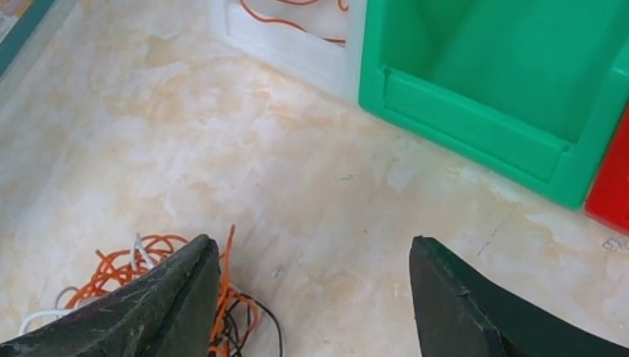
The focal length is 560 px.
distance camera to pixel column 34, row 275 ... 39.3 cm
distance camera to pixel column 390, row 272 ... 28.8 cm
distance camera to pixel column 39, row 28 ... 48.6 cm
distance camera to pixel column 99, row 231 ... 38.1 cm
distance camera to pixel column 131, row 151 ... 39.4 cm
distance camera to pixel column 44, row 254 ... 39.6 cm
